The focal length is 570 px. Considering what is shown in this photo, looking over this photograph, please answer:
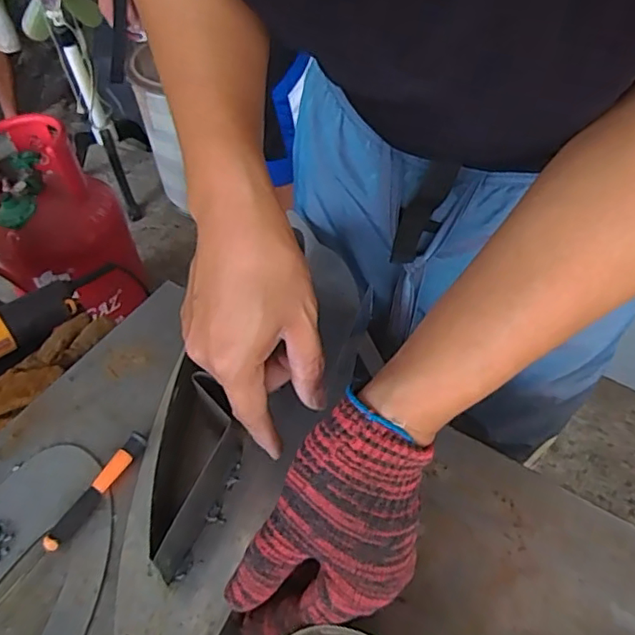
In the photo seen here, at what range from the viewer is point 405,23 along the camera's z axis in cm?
26.3

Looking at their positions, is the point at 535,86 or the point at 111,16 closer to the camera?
the point at 535,86

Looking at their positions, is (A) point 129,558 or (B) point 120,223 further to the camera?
(B) point 120,223

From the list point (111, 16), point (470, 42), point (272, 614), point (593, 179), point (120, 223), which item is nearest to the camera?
point (470, 42)

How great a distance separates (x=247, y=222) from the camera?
0.319 meters

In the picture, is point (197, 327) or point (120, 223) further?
point (120, 223)

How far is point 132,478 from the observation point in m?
0.422

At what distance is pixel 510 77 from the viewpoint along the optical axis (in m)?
0.271

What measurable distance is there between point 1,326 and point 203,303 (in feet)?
1.616

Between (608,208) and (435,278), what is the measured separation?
0.258 metres

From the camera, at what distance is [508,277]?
0.298 metres

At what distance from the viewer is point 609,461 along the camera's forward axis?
122.4 cm

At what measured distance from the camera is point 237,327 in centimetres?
31.6

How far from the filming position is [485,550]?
0.385 metres

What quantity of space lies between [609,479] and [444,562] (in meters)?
0.987

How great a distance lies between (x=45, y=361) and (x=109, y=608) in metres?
0.401

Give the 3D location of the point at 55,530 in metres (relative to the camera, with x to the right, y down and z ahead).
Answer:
(-0.182, 0.147, 0.391)

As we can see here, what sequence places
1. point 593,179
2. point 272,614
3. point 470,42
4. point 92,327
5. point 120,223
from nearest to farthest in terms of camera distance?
point 470,42
point 593,179
point 272,614
point 92,327
point 120,223

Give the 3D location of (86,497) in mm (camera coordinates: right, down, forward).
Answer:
(-167, 129, 406)

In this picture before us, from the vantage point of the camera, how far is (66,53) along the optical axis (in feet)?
5.196

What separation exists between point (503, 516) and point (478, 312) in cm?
17.6

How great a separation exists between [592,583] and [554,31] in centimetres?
32.1

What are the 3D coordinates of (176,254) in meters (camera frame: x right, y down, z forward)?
(-0.435, -0.193, 1.712)
